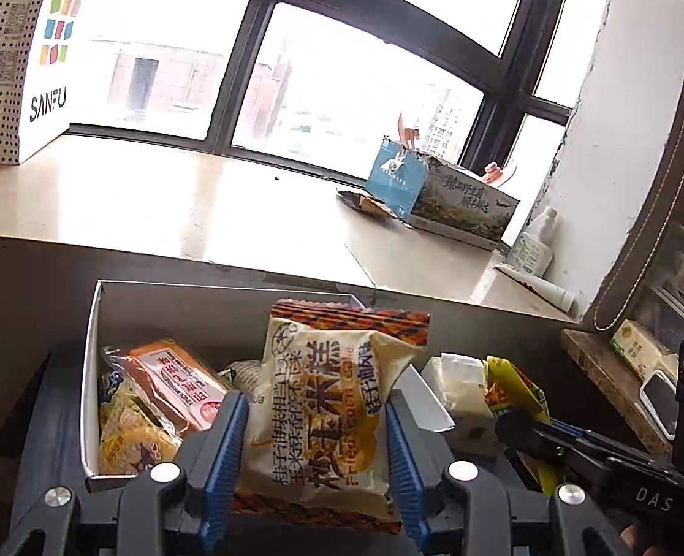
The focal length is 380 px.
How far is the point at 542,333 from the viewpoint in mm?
659

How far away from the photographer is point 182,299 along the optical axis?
1.138ft

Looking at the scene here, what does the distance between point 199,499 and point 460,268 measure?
678mm

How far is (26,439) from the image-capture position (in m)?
0.24

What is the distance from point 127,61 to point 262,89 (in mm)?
341

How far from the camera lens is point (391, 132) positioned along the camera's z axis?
3.245ft

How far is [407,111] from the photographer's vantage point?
973 millimetres

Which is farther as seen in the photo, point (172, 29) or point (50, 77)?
point (172, 29)

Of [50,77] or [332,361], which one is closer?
[332,361]

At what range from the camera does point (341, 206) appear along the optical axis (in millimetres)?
760

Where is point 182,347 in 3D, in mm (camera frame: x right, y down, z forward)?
(-152, 65, 333)

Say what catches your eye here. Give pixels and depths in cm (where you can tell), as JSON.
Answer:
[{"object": "yellow bag", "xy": [512, 389], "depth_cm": 17.5}, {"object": "printed box", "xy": [445, 197], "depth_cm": 80.2}, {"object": "white paper bag", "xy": [32, 54]}, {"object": "white box", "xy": [91, 369]}]

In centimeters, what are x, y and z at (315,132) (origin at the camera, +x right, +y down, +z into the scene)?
(-6.4, -37.9, 92.5)

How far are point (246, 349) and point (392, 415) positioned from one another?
328mm

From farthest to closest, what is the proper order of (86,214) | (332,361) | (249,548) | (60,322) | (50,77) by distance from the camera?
1. (50,77)
2. (86,214)
3. (60,322)
4. (249,548)
5. (332,361)

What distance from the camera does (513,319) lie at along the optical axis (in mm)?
604

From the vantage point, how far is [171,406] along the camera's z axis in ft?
0.85

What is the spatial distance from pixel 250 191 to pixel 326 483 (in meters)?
0.60
